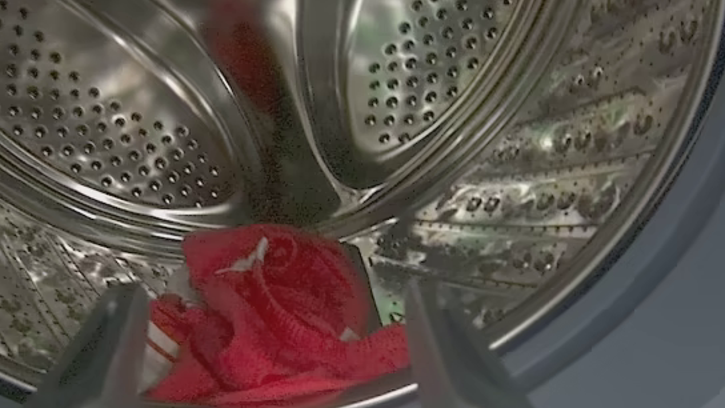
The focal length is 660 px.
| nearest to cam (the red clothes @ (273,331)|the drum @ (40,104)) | the red clothes |
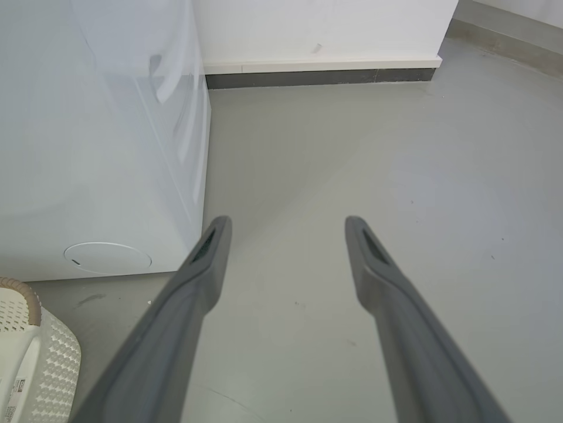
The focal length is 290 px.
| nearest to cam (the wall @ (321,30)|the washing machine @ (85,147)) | the washing machine |
